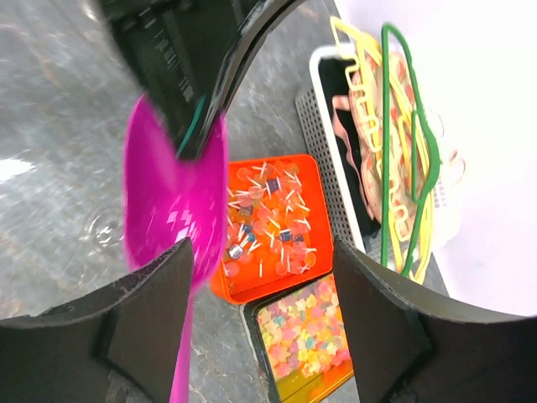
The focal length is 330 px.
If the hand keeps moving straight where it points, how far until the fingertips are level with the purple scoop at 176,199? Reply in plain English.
Close to 0.051 m.
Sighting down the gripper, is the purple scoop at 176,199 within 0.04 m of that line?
No
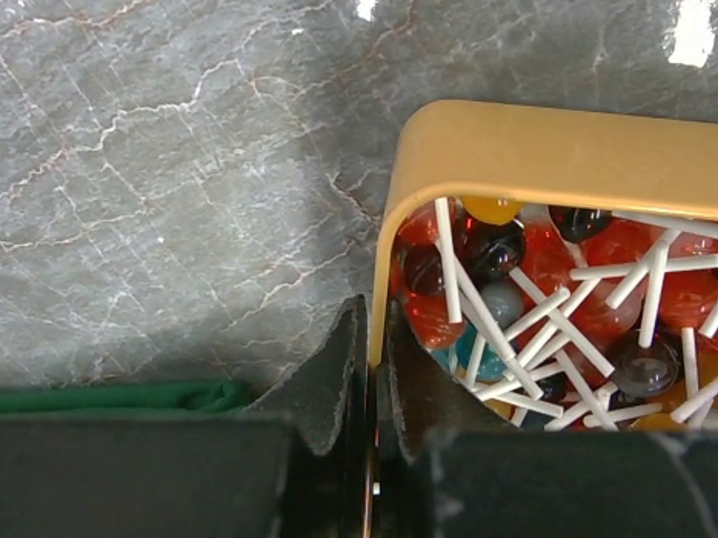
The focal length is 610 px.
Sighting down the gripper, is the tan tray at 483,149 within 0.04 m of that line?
No
